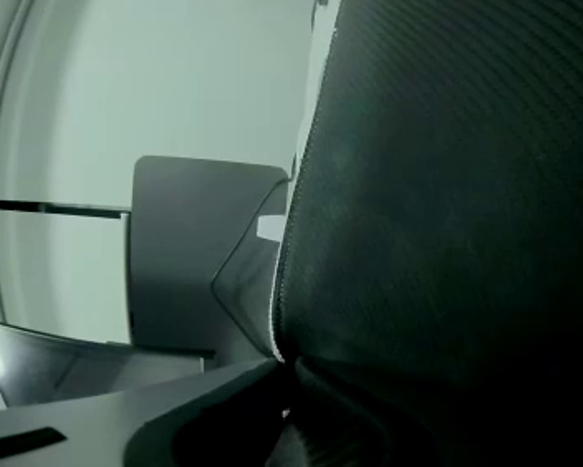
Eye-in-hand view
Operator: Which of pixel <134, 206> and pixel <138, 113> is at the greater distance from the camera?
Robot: Pixel <138, 113>
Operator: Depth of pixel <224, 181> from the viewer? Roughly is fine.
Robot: 14 inches
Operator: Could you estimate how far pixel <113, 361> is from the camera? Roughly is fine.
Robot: 9 inches
